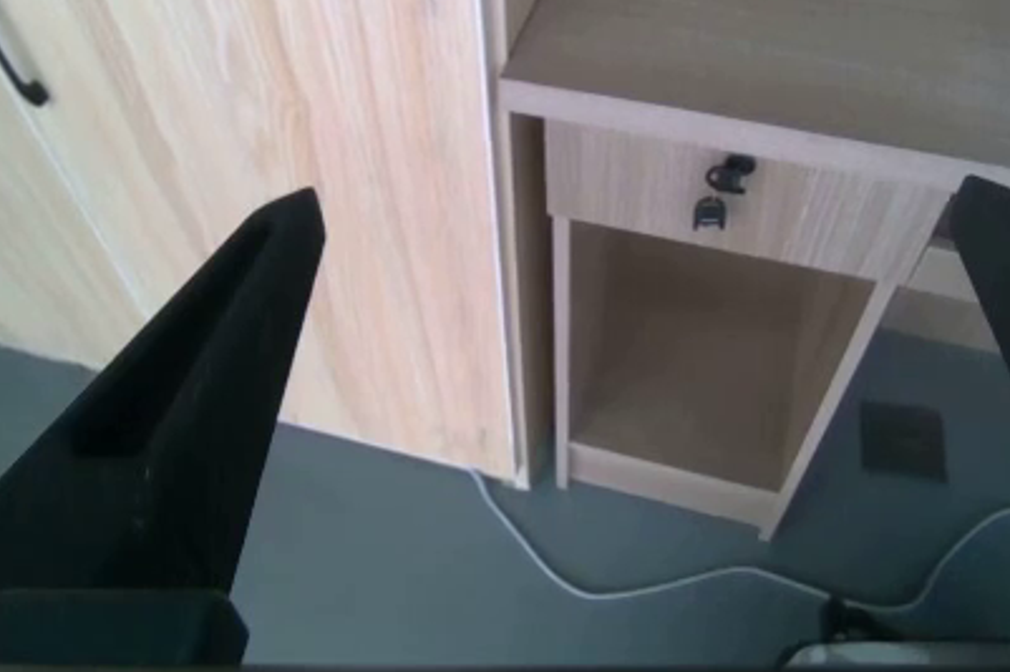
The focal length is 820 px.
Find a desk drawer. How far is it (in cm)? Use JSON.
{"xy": [827, 220], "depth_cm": 57.7}
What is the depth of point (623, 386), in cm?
98.7
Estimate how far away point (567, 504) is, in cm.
100.4
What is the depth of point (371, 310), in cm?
76.0
